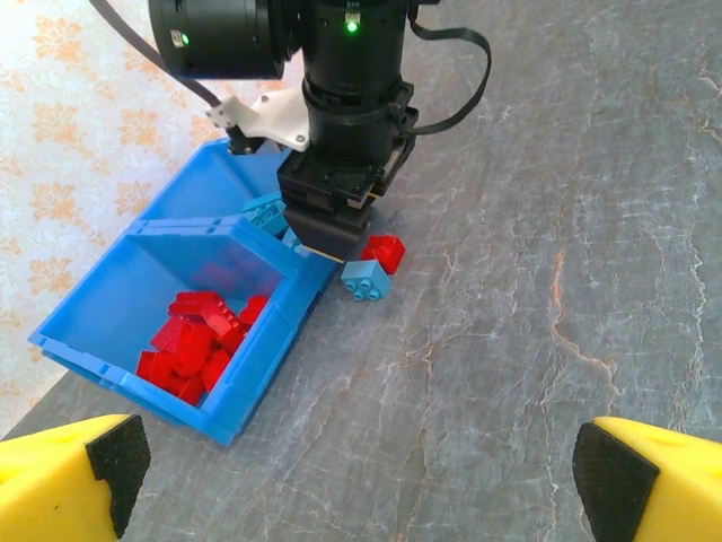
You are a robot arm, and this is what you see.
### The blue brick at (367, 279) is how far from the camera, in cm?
Around 38.5 centimeters.

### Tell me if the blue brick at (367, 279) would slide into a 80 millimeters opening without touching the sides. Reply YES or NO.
YES

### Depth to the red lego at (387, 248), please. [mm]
That's 413 millimeters.

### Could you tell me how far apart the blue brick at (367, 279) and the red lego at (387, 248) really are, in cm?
Roughly 4.4 centimeters in a straight line.

